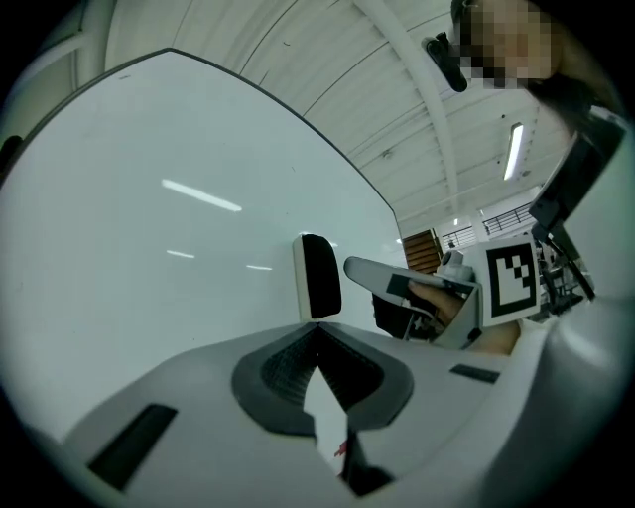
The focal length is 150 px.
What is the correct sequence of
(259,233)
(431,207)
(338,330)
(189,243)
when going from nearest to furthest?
(338,330)
(189,243)
(259,233)
(431,207)

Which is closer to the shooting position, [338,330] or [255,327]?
[338,330]

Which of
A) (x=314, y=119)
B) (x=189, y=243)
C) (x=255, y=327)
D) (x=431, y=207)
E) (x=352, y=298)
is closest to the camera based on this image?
(x=189, y=243)

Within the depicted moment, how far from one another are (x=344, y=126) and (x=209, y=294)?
1.967m

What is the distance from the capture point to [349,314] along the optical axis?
0.267m

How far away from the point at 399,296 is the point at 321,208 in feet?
0.740

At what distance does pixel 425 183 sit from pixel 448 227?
6.816 feet

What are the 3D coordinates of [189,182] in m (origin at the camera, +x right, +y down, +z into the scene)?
(-0.144, -0.079, 0.126)

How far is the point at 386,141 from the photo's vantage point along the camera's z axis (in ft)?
5.119

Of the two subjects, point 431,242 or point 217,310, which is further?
point 431,242

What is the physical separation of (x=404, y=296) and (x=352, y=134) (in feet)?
6.615

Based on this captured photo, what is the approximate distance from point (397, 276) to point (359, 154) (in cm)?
217.8

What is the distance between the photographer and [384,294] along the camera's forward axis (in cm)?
12.7

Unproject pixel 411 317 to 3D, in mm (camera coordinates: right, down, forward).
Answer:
(103, 72, 144)

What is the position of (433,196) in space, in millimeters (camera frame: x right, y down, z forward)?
(2363, -1171, 2544)

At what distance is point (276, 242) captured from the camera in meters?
0.194

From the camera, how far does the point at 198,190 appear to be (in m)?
0.134

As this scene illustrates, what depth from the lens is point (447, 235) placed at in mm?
3379

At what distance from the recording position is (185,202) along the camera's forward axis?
0.396 feet

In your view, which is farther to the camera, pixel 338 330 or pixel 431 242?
pixel 431 242

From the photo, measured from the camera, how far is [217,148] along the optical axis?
15.9 cm

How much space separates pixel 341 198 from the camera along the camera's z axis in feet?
1.232

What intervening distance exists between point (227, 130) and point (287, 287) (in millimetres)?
259
